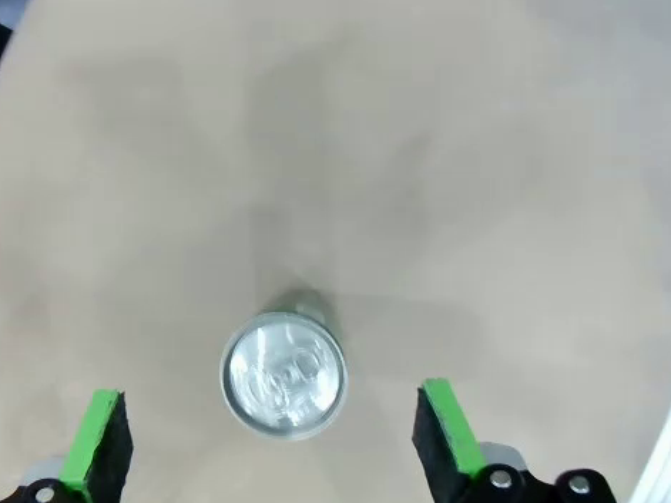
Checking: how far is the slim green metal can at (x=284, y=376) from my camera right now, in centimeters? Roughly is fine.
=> 21 cm.
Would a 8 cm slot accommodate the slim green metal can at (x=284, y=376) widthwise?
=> Yes.
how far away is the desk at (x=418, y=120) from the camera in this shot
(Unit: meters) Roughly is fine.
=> 0.33 m.
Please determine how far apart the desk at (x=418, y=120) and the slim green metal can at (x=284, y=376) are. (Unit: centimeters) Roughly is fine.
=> 21 cm.
